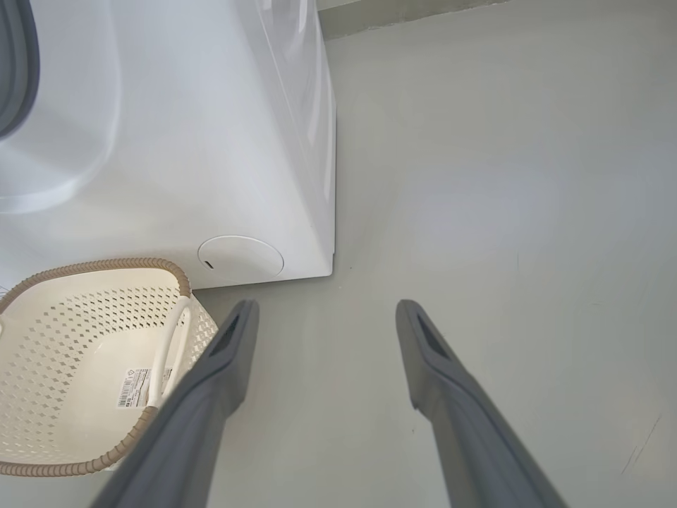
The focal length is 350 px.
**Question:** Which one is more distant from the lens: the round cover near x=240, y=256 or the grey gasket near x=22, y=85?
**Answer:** It would be the round cover.

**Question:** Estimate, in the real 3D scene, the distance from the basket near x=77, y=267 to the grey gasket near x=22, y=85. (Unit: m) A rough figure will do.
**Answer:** About 0.23 m.

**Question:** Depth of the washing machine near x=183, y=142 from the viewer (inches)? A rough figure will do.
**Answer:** 11 in or so.

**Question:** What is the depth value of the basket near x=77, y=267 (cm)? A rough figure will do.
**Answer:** The basket near x=77, y=267 sits about 41 cm away.

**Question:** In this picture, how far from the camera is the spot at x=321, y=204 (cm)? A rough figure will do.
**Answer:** The camera is 43 cm from the spot at x=321, y=204.

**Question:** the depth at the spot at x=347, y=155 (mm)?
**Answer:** Its depth is about 637 mm.

